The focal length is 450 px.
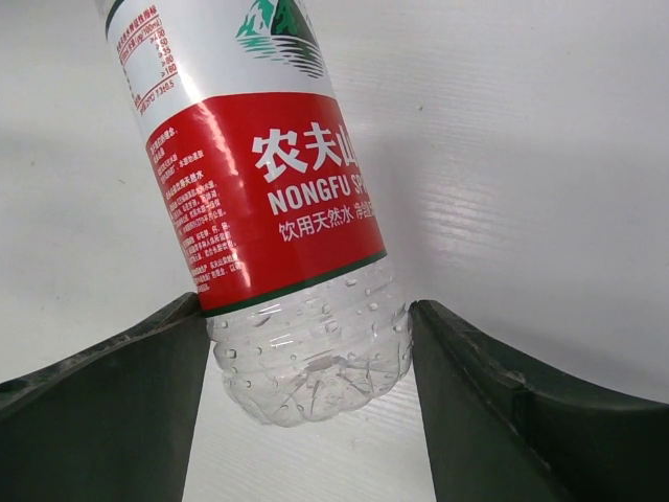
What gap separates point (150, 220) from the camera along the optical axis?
307mm

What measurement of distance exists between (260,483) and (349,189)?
22.6cm

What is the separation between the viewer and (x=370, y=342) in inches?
4.75

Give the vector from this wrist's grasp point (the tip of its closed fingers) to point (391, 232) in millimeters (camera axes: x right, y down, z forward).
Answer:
(40, -28, 108)

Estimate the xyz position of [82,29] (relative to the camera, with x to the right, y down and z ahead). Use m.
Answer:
(-0.192, -0.168, 0.332)

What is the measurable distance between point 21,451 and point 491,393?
0.07 meters

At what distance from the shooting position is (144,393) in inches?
3.49

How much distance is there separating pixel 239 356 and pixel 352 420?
6.37 inches

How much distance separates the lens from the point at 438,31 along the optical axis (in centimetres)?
25.2

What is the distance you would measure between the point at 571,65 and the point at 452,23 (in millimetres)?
66

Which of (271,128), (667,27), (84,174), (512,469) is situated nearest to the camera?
(512,469)

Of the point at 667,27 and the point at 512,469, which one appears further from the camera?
the point at 667,27

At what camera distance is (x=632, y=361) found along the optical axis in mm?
220

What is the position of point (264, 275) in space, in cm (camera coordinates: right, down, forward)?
(-1.8, 0.6, 11.5)

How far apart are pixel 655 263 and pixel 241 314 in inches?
8.08

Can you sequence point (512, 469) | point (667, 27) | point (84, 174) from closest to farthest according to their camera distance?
point (512, 469) → point (667, 27) → point (84, 174)

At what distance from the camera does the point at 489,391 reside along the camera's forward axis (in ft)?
0.27

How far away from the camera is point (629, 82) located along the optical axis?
0.22 meters

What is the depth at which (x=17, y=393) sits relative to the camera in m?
0.07

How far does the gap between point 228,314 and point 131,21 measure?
0.271 feet

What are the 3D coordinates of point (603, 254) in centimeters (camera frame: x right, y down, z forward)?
(13.2, 0.2, 22.5)

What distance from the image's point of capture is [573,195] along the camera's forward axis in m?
0.23

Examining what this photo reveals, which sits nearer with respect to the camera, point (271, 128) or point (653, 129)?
point (271, 128)

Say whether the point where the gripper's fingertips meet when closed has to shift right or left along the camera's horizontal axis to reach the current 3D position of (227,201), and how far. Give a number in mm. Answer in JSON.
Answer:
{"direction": "left", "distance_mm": 20}

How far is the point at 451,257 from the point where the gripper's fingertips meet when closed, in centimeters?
12.1

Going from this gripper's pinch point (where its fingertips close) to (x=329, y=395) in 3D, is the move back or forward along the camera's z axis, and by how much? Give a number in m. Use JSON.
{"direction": "back", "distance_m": 0.029}
